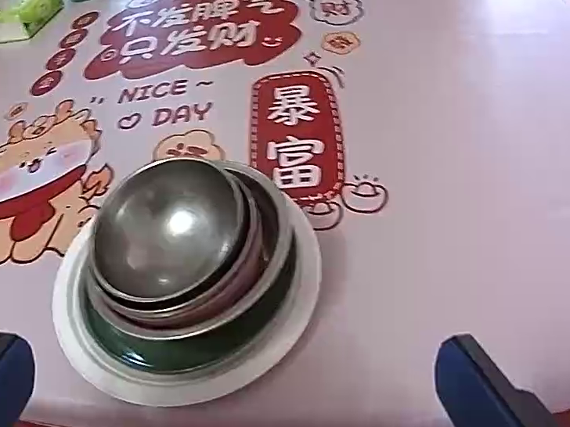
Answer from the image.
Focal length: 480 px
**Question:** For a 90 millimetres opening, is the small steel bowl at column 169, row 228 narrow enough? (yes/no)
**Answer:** No.

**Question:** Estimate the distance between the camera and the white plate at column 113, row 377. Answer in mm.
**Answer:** 331

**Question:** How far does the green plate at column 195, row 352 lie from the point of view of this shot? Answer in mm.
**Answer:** 290

